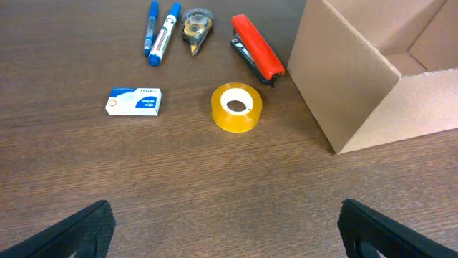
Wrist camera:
- Is it false or true that the dark underside at column 248, row 60 lies on the side of the thin blue pen at column 150, row 27 opposite the left?
- True
- Is a right pan the correct fix for the thin blue pen at column 150, row 27 being off-centre?
- No
- Which side of the photo, top or bottom, should a crop start from so that the small white-and-blue rectangular packet at column 134, row 101 disappears before the thin blue pen at column 150, row 27?
- Bottom
- A hand sweeping in sideways from the left side of the frame would come level with which one first, the dark underside at column 248, row 60 or the blue-and-white marker at column 164, row 34?
- The blue-and-white marker
